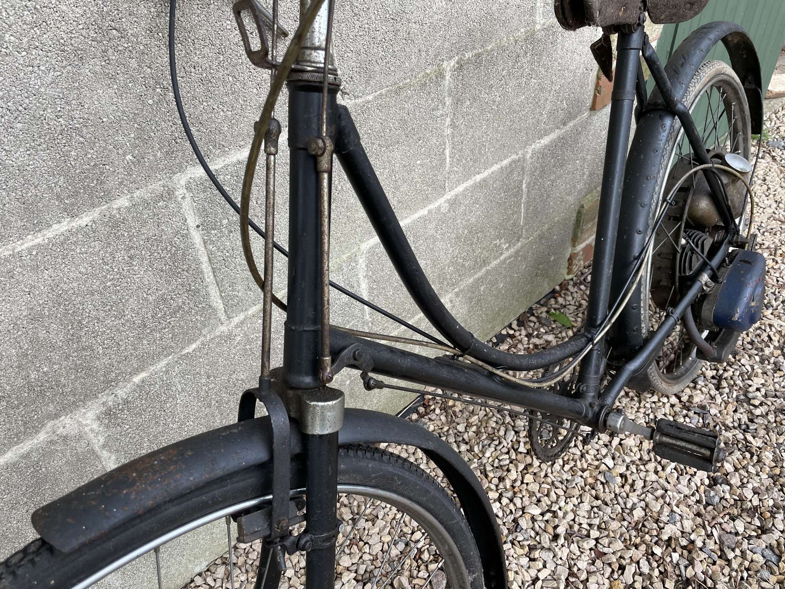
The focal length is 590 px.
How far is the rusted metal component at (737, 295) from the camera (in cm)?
114.5
